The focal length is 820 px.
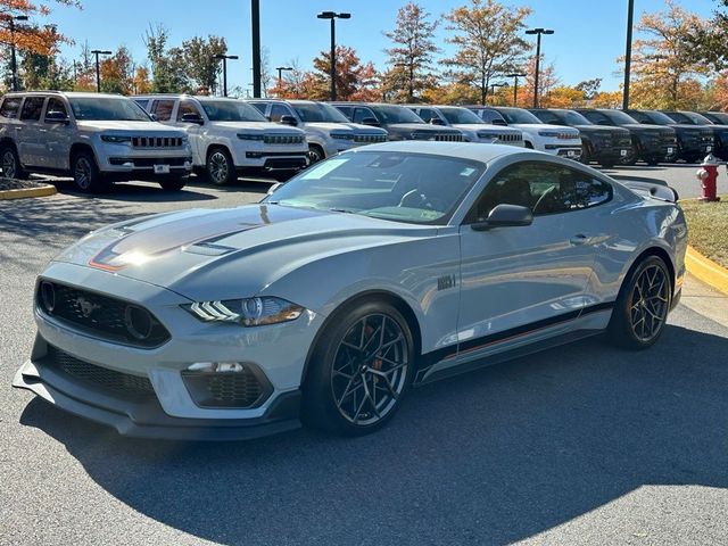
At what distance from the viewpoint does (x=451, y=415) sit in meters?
4.68

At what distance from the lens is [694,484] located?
12.9 ft

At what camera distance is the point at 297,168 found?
16.9 m

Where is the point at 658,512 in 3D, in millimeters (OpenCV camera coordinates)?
(1300, 1058, 3613)

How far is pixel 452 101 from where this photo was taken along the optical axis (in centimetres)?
4969

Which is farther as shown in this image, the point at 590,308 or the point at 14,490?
the point at 590,308

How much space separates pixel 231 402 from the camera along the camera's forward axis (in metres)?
3.83

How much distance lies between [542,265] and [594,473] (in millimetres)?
1640

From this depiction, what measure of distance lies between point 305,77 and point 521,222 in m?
57.0

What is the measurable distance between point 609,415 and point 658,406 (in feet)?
1.33

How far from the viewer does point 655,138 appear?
2634cm

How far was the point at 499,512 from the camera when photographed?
139 inches

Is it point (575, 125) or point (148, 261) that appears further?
point (575, 125)

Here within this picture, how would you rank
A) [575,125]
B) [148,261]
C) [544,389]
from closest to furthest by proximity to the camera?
[148,261]
[544,389]
[575,125]

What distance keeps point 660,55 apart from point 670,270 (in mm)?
44262

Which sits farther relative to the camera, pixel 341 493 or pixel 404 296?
pixel 404 296

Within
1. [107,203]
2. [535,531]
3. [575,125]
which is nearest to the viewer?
[535,531]

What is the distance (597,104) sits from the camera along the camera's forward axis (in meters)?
72.9

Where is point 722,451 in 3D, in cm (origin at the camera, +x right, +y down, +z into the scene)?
(190, 94, 433)

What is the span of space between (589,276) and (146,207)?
28.5 ft

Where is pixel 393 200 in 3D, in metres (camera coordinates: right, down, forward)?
(0.18, -0.46, 5.17)

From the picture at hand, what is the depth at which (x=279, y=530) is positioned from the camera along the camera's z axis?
3.30m

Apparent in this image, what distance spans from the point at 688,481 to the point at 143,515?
254 cm
